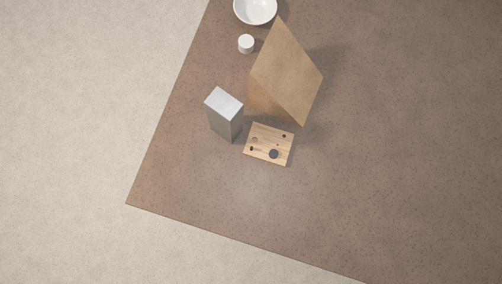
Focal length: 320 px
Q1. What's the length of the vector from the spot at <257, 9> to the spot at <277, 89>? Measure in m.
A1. 0.286m.

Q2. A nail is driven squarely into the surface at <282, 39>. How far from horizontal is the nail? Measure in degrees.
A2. 42 degrees.

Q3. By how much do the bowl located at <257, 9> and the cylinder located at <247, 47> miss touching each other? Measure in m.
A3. 0.027m.

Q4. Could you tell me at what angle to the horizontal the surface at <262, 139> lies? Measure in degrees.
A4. 0 degrees.

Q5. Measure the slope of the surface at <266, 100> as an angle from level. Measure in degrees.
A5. 90 degrees.

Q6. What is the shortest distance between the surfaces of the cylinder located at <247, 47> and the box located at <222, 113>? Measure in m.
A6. 0.175m.

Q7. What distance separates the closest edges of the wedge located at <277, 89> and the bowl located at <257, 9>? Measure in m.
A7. 0.072m.

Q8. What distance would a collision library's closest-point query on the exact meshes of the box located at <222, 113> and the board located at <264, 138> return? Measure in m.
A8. 0.017m.

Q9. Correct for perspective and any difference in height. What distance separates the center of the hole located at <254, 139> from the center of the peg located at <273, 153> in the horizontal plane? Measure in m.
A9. 0.055m.

